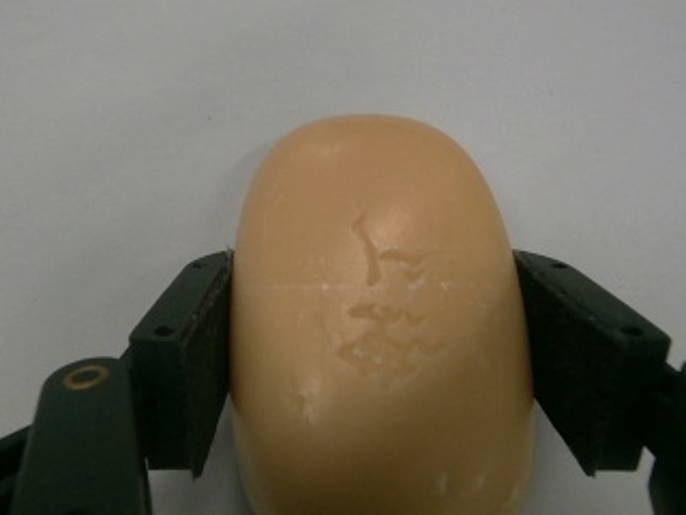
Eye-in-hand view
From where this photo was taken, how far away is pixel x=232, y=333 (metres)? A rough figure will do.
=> Approximately 0.08 metres.
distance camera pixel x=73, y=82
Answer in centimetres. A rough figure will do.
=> 13 centimetres from the camera.
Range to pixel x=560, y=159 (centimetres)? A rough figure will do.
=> 12 centimetres.
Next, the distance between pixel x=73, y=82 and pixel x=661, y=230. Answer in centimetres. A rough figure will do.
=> I get 16 centimetres.
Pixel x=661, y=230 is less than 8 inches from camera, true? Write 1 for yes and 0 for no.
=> 1
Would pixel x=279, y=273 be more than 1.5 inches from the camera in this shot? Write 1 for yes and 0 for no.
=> 1
